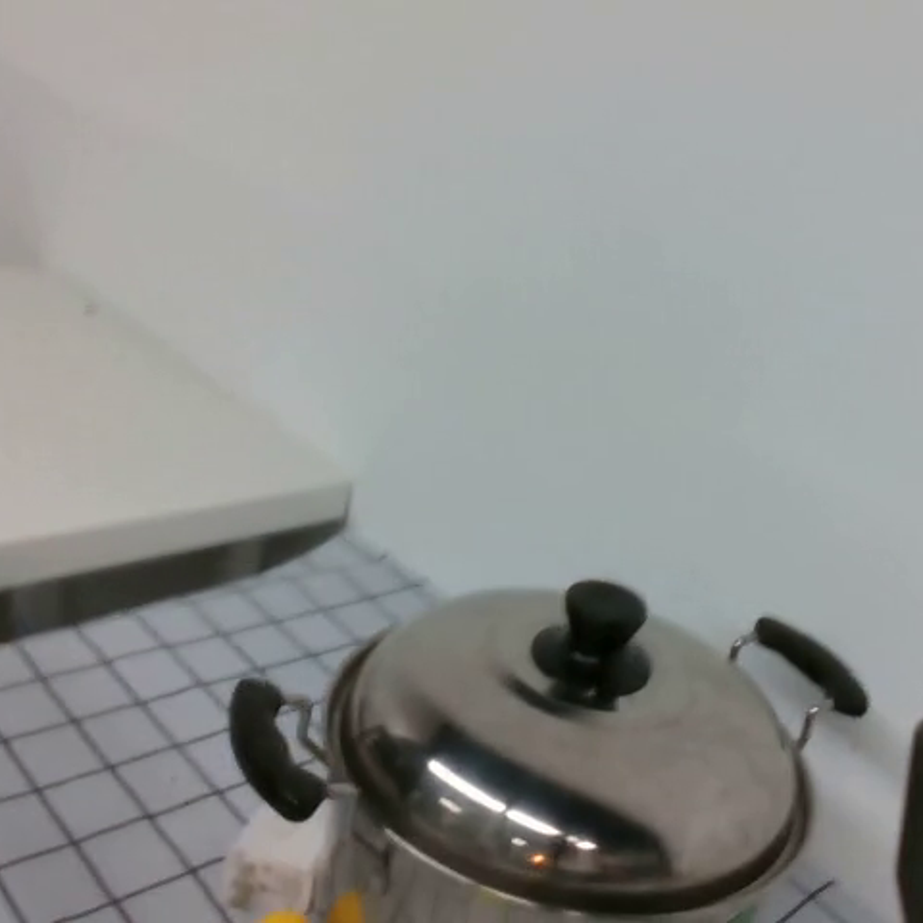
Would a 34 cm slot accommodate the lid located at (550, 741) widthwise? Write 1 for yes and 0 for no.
1
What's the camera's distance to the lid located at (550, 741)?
About 47.5 cm
